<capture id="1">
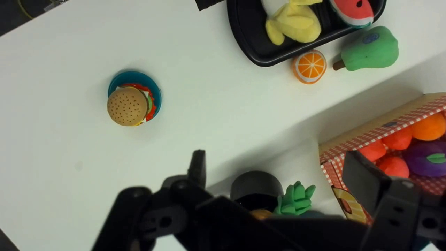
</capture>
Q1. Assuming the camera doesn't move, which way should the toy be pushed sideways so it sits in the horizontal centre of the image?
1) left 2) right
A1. 1

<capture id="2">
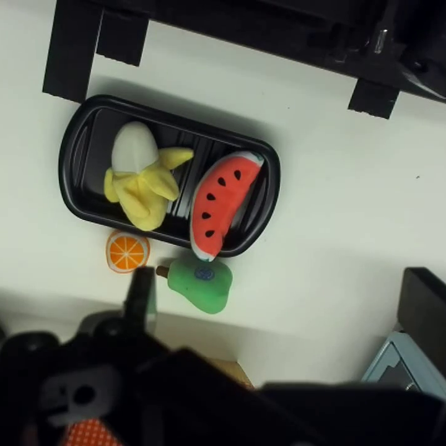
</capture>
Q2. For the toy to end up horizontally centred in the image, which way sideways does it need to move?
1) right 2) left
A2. 1

